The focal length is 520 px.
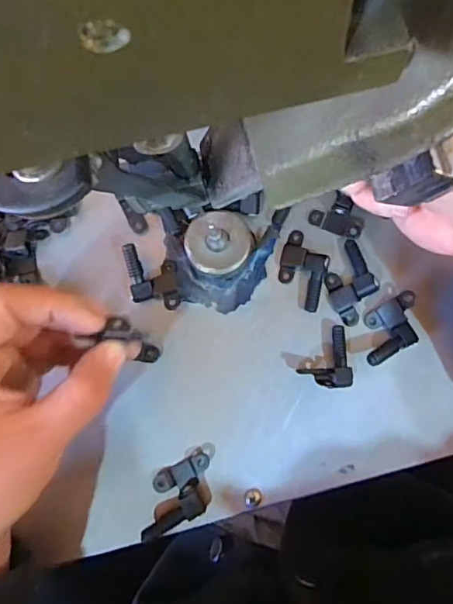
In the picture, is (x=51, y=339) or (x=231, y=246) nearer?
(x=51, y=339)

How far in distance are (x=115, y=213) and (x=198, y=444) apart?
15.2 centimetres

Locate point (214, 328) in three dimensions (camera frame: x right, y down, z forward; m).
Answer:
(-0.007, 0.015, 0.326)

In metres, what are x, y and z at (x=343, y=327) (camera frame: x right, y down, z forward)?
(0.071, 0.015, 0.310)

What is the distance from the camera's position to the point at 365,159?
13.3cm

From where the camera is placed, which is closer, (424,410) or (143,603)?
(424,410)

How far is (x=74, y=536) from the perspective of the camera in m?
0.321

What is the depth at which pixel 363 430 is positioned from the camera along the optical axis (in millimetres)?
310

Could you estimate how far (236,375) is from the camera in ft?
1.057

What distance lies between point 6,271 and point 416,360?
25.8 cm

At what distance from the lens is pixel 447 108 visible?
0.351 feet

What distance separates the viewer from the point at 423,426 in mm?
305

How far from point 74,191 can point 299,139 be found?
6.2 centimetres

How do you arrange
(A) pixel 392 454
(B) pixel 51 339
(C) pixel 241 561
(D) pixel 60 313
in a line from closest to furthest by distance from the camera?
(D) pixel 60 313 → (B) pixel 51 339 → (A) pixel 392 454 → (C) pixel 241 561

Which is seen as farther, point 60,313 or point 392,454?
point 392,454

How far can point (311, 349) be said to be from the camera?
0.318 meters

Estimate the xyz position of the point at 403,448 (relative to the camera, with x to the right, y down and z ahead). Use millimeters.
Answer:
(104, 85, 305)

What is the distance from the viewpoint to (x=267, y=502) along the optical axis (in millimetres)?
312

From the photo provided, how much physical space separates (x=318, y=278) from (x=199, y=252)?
0.242 feet

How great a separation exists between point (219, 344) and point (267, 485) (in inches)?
3.36

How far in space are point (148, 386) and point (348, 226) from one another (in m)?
0.158

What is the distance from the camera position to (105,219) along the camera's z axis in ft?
1.117

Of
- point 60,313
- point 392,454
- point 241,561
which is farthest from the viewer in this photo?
point 241,561
